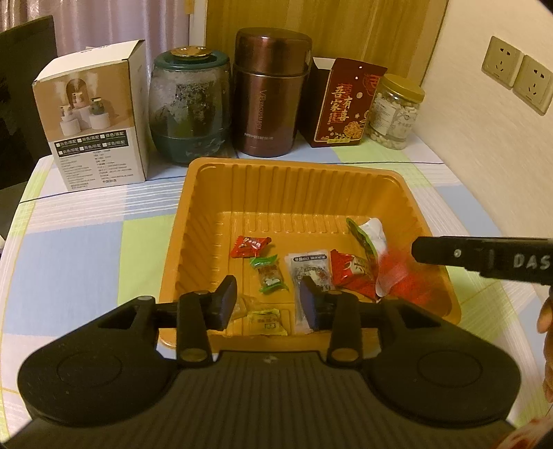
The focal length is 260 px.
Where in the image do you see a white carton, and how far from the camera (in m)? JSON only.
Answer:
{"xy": [93, 117], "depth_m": 0.241}

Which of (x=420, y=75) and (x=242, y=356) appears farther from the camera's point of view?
(x=420, y=75)

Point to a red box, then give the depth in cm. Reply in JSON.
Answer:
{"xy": [346, 104], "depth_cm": 38.9}

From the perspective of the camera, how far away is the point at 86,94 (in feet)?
0.708

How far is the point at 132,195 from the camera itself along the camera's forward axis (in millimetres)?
323

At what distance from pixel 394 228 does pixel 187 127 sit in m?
0.301

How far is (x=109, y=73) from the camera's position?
0.691 ft

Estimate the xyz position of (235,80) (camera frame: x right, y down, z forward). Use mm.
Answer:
(-52, -202, 339)

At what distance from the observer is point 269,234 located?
1.026ft

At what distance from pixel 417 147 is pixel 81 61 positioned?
653 millimetres

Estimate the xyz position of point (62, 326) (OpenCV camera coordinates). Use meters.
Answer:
(-0.221, 0.114, 0.190)

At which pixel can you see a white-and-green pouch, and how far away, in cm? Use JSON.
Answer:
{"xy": [368, 235], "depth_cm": 29.9}

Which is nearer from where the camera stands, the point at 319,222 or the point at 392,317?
the point at 392,317

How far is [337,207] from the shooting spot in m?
0.338

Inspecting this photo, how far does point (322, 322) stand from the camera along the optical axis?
0.094 metres

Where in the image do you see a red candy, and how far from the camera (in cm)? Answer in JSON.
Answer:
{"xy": [250, 246], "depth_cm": 28.6}

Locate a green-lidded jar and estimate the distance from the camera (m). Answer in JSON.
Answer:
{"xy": [190, 107], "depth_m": 0.301}

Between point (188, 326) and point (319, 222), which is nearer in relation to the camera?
point (188, 326)

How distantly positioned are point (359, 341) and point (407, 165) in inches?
19.22

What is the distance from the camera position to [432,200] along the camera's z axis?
40.1cm

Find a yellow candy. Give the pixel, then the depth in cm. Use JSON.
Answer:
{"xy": [268, 319], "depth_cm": 23.7}

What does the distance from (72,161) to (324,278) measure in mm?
354

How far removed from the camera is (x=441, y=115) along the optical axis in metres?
0.479
